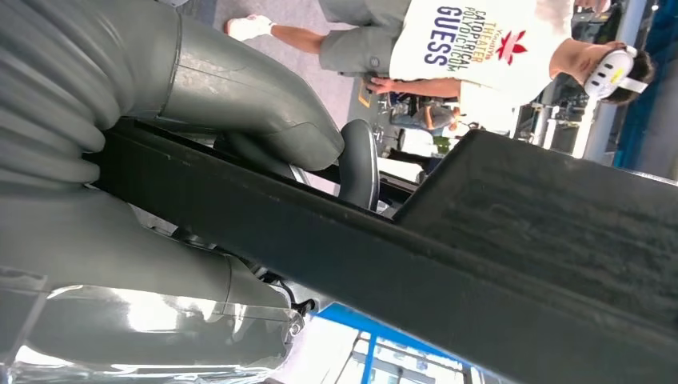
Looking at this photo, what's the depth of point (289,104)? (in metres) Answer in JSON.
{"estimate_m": 0.101}
